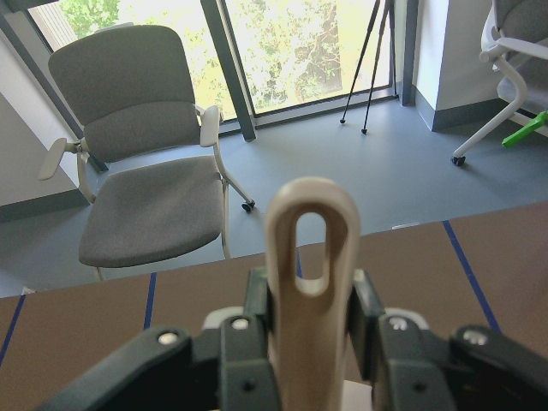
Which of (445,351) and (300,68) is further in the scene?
(300,68)

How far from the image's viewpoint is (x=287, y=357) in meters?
0.15

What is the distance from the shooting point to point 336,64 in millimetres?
2111

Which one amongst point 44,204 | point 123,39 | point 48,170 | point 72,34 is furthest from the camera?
point 44,204

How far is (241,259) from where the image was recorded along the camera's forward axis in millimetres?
643

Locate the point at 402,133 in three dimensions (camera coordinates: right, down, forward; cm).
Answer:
(61.2, -35.1, 195.2)

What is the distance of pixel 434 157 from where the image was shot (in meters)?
1.77

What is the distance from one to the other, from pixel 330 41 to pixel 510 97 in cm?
94.8

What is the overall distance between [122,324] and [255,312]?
559 millimetres

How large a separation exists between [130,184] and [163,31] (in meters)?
0.52

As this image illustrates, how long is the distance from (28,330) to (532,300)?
742 mm

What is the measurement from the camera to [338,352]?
0.486 ft

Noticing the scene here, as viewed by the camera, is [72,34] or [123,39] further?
[72,34]

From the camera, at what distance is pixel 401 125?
200.2 centimetres

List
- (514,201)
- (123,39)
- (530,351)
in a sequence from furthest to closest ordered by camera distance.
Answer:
(514,201) → (123,39) → (530,351)

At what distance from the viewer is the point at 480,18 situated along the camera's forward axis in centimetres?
152.2

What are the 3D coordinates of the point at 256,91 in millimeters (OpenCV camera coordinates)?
(-118, -627, 2196)

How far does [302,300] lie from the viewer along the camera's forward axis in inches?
5.69

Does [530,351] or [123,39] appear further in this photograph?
[123,39]

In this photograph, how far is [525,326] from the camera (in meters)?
0.49

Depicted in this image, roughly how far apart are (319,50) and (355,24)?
21.2cm

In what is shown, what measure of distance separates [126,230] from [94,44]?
1.722ft

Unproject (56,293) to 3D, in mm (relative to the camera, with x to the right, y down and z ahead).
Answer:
(-380, 153, 677)
